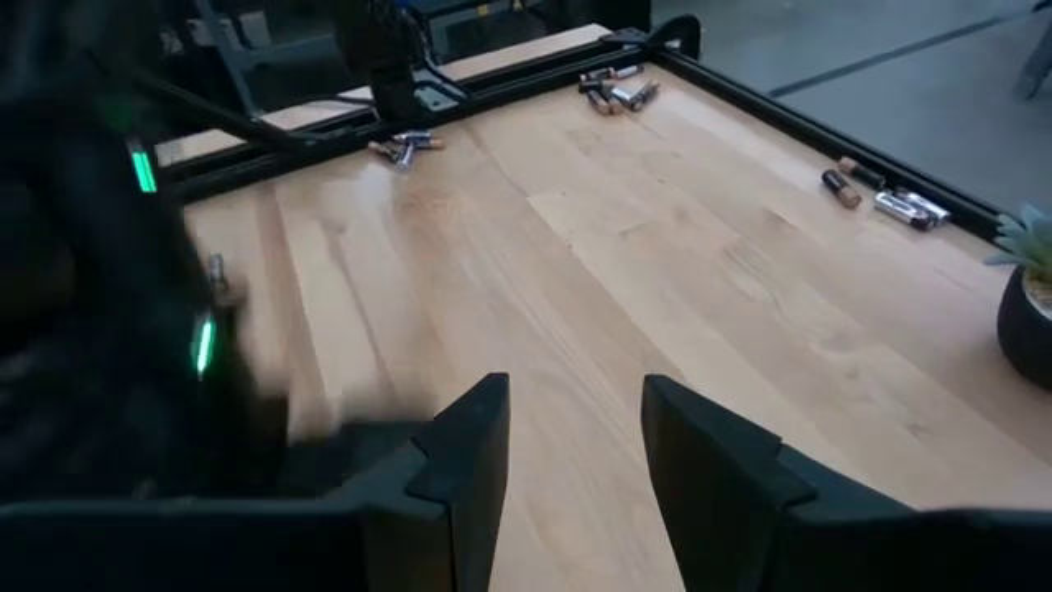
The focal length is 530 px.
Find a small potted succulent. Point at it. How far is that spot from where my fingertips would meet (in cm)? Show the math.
Where the fingertips would meet: at (581, 388), depth: about 10.9 cm
Small potted succulent: at (1024, 314), depth: about 32.6 cm
Ahead = object depth - fingertip depth = 32.6 - 10.9 = 21.7 cm
Right of the fingertips: about 29.7 cm
Down from the fingertips: about -0.8 cm
Distance = sqrt(ahead^2 + right^2 + down^2) = sqrt(21.7^2 + 29.7^2 + (-0.8)^2) = 36.8 cm
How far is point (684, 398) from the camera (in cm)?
9.1
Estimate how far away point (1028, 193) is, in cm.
177.2
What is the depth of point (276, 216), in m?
0.57
